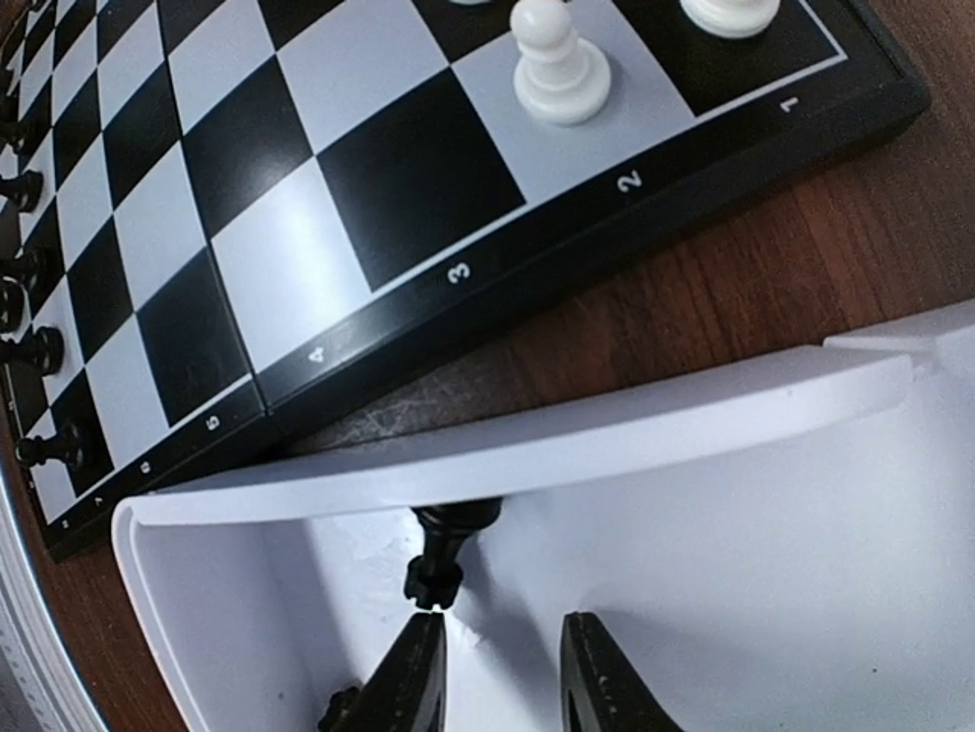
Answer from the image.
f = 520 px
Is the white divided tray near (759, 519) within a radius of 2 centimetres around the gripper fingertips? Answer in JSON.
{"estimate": false}
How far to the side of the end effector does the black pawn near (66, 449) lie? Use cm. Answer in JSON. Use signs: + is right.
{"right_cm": -12.3}
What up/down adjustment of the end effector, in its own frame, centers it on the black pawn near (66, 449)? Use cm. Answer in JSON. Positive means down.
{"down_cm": -2.1}
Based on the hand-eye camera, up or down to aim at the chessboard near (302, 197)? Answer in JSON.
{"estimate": "up"}
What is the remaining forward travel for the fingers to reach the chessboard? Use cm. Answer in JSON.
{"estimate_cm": 3.5}
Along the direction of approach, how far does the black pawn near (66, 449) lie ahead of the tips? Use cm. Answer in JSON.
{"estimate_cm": 2.8}
